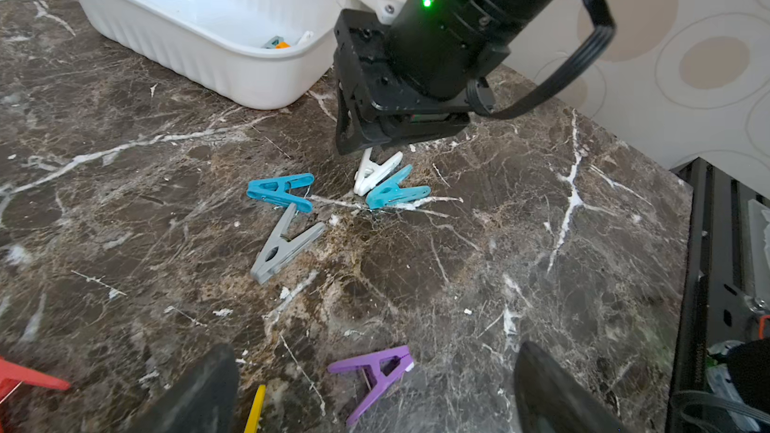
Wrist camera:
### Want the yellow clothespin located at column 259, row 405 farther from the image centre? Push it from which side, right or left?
Right

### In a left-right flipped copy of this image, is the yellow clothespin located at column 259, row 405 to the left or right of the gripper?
Right

